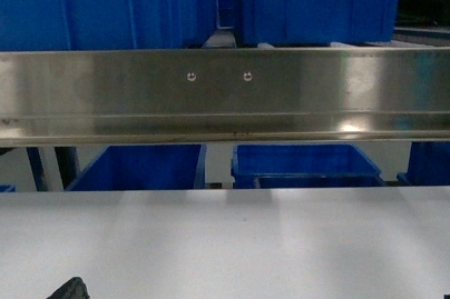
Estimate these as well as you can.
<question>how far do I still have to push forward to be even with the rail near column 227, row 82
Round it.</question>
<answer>~38 centimetres</answer>
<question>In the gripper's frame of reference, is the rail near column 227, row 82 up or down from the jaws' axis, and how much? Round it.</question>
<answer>7 centimetres down</answer>
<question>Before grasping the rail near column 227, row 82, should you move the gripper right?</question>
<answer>Nope</answer>
